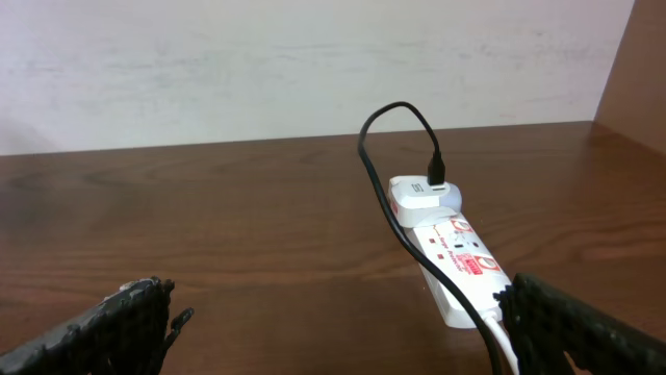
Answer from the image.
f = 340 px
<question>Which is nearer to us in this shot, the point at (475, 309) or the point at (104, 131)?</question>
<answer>The point at (475, 309).</answer>
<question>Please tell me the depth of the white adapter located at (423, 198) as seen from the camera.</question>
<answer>33.8 cm.</answer>
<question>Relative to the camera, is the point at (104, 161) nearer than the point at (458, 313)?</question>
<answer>Nope.</answer>
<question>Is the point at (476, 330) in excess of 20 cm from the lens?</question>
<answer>Yep.</answer>
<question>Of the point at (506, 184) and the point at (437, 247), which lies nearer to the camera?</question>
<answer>The point at (437, 247).</answer>
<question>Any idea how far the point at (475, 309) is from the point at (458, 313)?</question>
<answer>1.4 cm.</answer>
